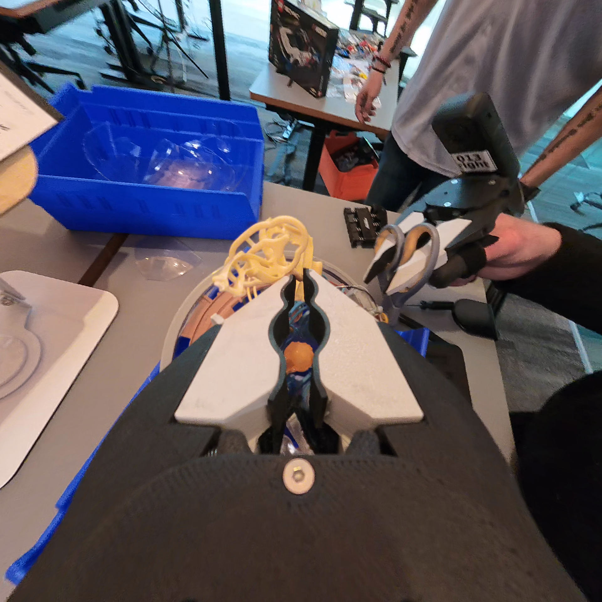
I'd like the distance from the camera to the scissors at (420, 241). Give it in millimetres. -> 255 mm
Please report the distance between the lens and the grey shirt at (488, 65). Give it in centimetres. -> 55.8 cm
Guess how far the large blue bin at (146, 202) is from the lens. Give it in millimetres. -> 324 mm
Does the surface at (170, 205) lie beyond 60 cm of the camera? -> no
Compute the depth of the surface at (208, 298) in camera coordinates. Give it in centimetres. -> 21.6 cm
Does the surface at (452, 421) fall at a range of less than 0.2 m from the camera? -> yes
